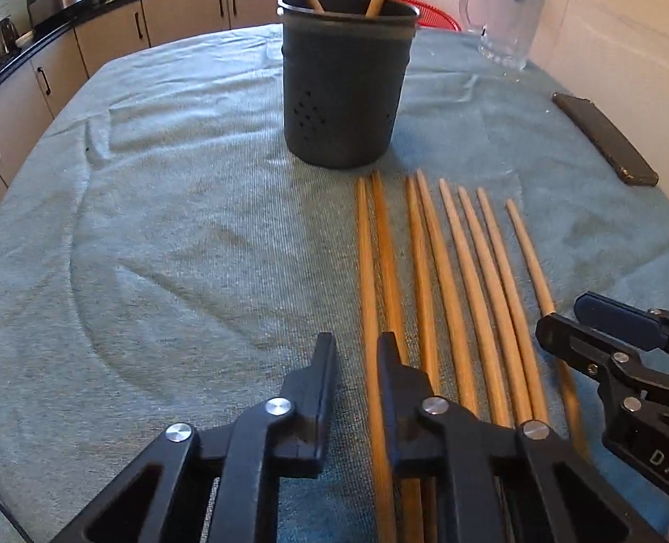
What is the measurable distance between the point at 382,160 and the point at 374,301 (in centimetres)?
11.0

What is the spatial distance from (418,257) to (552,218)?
11.4 cm

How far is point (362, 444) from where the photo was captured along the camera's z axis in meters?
0.117

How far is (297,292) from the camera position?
15.5 centimetres

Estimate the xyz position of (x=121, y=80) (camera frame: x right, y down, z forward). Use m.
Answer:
(-0.281, -0.241, 0.304)

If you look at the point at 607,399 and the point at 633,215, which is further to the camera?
the point at 633,215

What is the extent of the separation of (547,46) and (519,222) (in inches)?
22.66

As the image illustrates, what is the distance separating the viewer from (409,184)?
19.4 cm

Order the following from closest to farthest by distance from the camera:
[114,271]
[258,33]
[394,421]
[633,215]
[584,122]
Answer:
1. [394,421]
2. [114,271]
3. [633,215]
4. [584,122]
5. [258,33]

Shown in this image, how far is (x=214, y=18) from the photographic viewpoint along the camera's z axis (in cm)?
97.9

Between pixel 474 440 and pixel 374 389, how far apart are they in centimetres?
6.7

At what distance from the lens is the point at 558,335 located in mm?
122

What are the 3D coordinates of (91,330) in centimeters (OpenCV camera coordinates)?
(-12.8, 3.2, 13.6)

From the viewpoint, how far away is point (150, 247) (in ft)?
0.543

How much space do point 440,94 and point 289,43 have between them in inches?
7.43

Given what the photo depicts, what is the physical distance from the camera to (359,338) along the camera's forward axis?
143 millimetres

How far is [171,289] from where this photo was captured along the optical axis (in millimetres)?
152

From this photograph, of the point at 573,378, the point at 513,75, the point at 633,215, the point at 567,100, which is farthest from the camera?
the point at 513,75

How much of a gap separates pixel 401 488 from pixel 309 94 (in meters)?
0.195

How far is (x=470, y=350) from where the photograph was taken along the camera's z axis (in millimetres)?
138

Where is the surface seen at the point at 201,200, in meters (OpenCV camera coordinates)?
(-0.081, -0.042, 0.186)

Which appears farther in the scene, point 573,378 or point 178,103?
point 178,103

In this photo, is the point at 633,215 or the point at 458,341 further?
the point at 633,215
